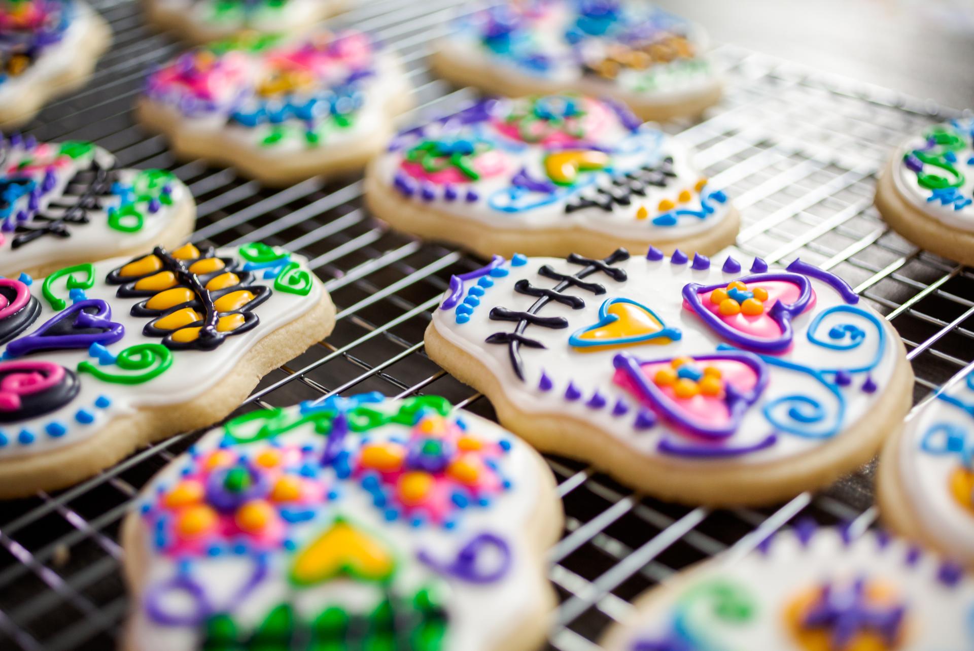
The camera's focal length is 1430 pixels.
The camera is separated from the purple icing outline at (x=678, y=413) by 28 centimeters.
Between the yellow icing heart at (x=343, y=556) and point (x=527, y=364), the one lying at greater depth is point (x=527, y=364).
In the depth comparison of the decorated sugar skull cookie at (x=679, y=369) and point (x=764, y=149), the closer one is the decorated sugar skull cookie at (x=679, y=369).
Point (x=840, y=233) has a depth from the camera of 36 centimeters.
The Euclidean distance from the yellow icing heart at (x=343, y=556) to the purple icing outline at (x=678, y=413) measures 7 centimeters.
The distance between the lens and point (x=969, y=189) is 34 centimeters.
